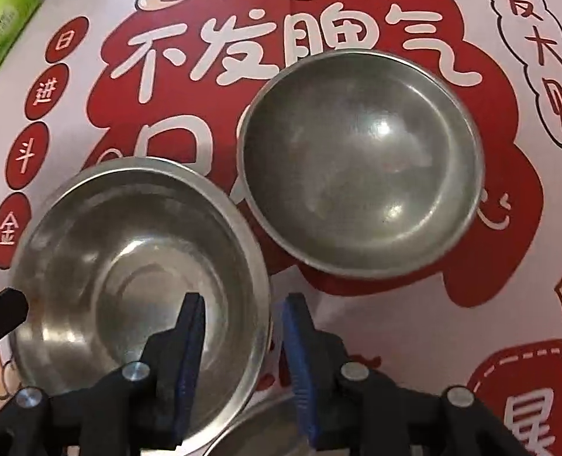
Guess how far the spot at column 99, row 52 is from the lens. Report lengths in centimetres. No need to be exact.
roughly 26 centimetres
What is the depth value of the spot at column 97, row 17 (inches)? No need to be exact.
roughly 11 inches
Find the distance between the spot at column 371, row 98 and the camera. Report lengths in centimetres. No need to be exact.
roughly 17 centimetres
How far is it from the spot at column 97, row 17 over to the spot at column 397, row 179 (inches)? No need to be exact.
roughly 13 inches
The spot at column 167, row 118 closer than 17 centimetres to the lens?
no
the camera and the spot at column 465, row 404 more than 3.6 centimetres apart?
yes
